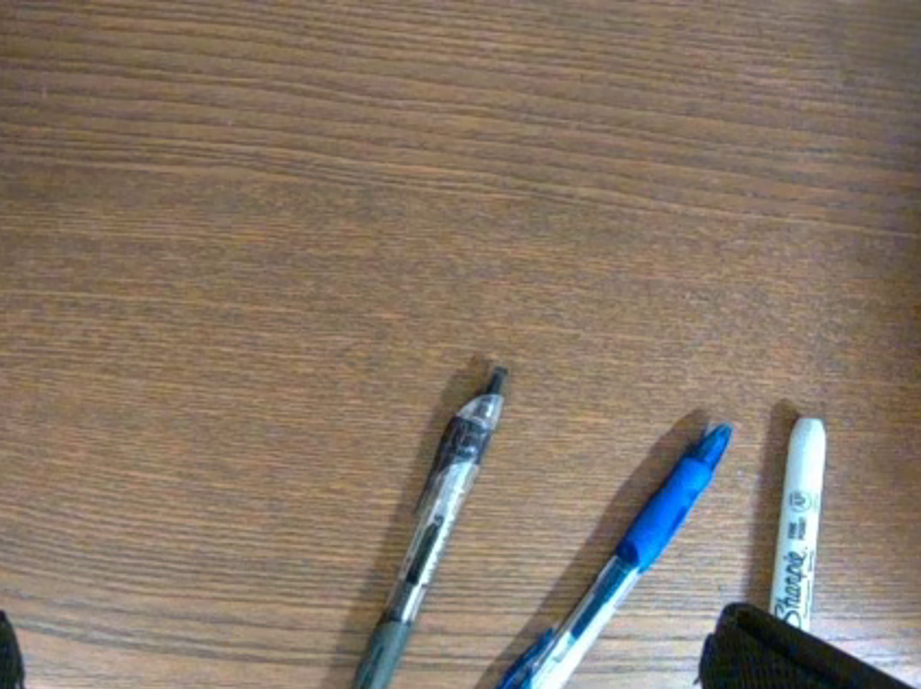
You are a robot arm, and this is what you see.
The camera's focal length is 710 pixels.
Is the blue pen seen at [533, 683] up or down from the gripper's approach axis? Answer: down
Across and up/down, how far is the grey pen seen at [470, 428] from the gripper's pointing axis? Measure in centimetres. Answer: 3.3 centimetres to the right, 4.0 centimetres down
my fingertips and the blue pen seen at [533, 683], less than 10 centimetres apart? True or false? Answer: false
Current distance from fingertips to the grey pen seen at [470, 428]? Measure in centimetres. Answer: about 14.3 centimetres
